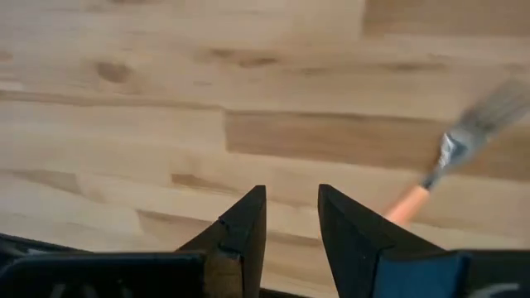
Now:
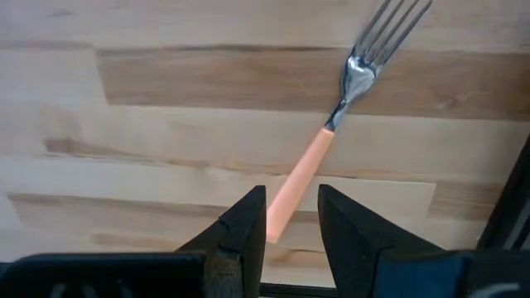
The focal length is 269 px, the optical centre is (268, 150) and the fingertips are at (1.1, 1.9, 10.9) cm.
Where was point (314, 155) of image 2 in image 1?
[407, 207]
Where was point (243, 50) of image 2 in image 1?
[352, 118]
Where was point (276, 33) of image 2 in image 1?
[383, 106]
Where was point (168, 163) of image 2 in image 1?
[270, 200]
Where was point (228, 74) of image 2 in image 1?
[334, 135]
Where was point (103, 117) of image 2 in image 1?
[220, 161]
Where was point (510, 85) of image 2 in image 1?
out of view
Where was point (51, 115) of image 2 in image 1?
[179, 156]
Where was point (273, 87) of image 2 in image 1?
[374, 148]
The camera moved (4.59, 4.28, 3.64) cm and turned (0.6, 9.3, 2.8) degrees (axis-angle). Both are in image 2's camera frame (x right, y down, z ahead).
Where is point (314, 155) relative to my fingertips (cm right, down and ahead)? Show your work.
Same point in image 1: (407, 207)
Lens distortion: small
Corrected for the turn = (407, 207) rotated by (-0.6, -9.3, -2.8) degrees = (358, 201)
Disparity in y = 201 − 155 = 46 px
Pixels from centre = 201 − 150 = 51 px
Depth = (focal length × move down − pixels from centre × move ahead) / disparity = (269 × 4.28 − 51 × 3.64) / 46 = (1151.32 − 185.64) / 46 = 965.68 / 46 = 21.0 cm
Right of the camera = (x − centre x) × depth / focal length = (314 − 268) × 21.0 / 269 = 3.6 cm
Down from the camera = (y − centre y) × depth / focal length = (155 − 150) × 21.0 / 269 = 0.4 cm
Offset = (right, down, depth) − fingertips = (3.6, 0.4, 21.0) − (1.1, 1.9, 10.9) = (2.5, -1.5, 10.1) cm
If I closed now, would that point be between the fingertips? no
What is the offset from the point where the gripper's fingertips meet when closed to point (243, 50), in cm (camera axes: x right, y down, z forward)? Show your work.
Same point in image 1: (352, 118)
Lens distortion: small
Corrected for the turn = (352, 118) rotated by (-0.6, -9.3, -2.8) degrees = (304, 119)
Disparity in y = 119 − 50 = 69 px
Pixels from centre = 119 − 150 = -31 px
Depth = (focal length × move down − pixels from centre × move ahead) / disparity = (269 × 4.28 − (-31) × 3.64) / 69 = (1151.32 − (-112.84)) / 69 = 1264.16 / 69 = 18.3 cm
Right of the camera = (x − centre x) × depth / focal length = (243 − 268) × 18.3 / 269 = -1.7 cm
Down from the camera = (y − centre y) × depth / focal length = (50 − 150) × 18.3 / 269 = -6.8 cm
Offset = (right, down, depth) − fingertips = (-1.7, -6.8, 18.3) − (1.1, 1.9, 10.9) = (-2.8, -8.7, 7.4) cm
If I closed now, would that point be between the fingertips? no
